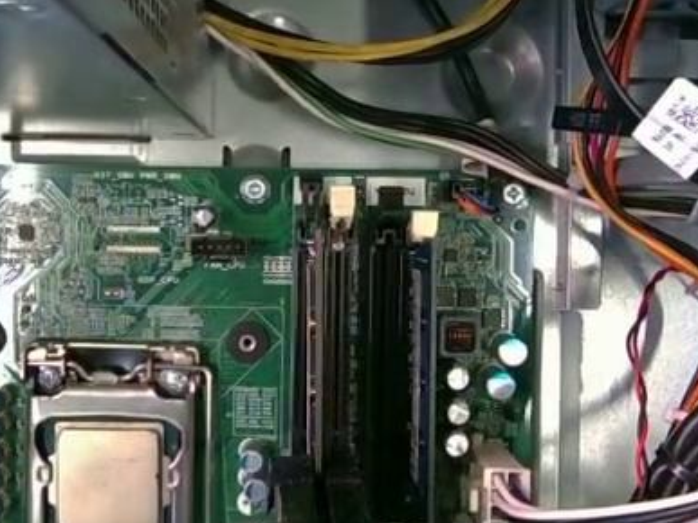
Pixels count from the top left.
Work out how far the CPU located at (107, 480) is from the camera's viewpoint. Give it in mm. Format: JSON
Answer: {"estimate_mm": 195}
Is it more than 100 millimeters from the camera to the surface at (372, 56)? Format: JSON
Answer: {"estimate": true}
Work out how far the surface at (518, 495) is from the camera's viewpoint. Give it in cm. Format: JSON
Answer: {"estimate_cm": 18.8}
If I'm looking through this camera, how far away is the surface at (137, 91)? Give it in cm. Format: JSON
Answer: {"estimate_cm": 12.2}
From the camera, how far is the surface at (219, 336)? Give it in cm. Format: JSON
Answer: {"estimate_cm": 20.0}
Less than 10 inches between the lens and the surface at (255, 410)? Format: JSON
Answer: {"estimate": true}
